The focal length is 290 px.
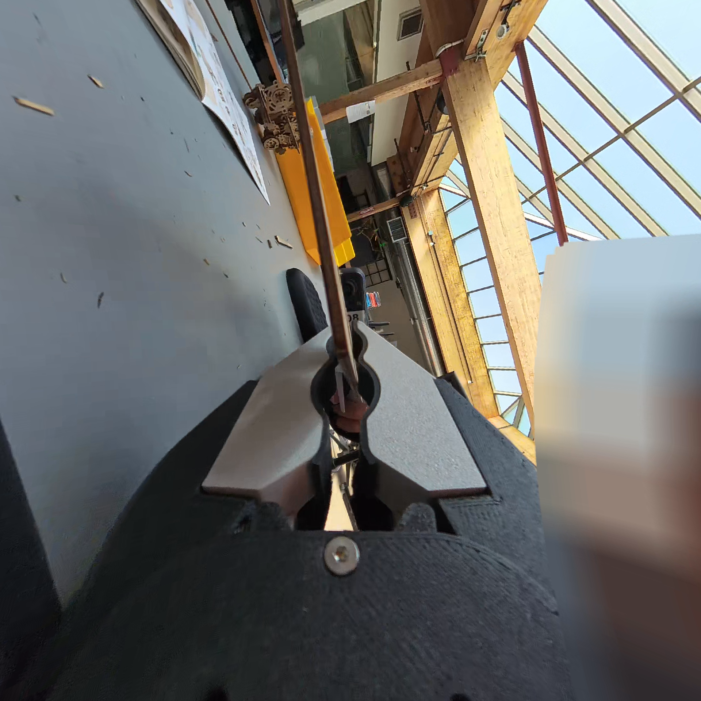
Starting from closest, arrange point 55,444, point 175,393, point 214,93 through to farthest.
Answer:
point 55,444 < point 175,393 < point 214,93

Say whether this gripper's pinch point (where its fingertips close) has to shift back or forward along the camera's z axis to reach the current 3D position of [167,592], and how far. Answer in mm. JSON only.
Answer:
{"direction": "back", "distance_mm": 107}

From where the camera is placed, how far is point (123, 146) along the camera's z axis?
13.3cm

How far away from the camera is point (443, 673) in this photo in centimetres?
3.9

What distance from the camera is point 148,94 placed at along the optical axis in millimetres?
169

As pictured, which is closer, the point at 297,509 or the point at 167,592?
the point at 167,592

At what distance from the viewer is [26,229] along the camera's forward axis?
0.266 feet

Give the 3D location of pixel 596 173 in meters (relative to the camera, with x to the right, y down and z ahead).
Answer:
(4.083, -2.937, 4.884)

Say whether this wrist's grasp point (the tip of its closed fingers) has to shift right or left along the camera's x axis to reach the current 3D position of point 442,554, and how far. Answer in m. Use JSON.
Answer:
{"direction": "right", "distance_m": 0.016}

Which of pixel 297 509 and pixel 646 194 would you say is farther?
pixel 646 194

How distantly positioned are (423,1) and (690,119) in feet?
12.182

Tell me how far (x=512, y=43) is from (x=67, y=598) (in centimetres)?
620.3

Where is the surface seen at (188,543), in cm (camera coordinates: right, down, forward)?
(-3.0, 3.6, 5.5)

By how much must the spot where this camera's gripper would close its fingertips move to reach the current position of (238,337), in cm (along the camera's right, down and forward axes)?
(-7.2, 0.6, 3.8)

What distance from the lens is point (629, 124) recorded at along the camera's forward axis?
4.087m

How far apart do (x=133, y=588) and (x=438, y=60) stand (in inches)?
232.04

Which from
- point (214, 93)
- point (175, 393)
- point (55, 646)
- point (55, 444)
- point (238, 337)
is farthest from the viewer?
point (214, 93)

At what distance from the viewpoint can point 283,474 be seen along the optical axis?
0.067 metres

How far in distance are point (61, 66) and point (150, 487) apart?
0.159 meters

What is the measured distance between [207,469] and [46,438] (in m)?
0.041

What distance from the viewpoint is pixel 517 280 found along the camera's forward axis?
437.6 centimetres

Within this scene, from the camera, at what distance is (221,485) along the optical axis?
0.065 meters

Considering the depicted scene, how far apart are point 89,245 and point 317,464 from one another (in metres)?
0.106

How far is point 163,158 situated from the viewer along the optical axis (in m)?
0.164

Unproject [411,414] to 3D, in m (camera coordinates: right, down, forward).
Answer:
(0.017, 0.018, 0.082)

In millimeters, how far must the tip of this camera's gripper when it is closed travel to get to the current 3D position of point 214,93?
288

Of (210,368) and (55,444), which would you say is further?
(210,368)
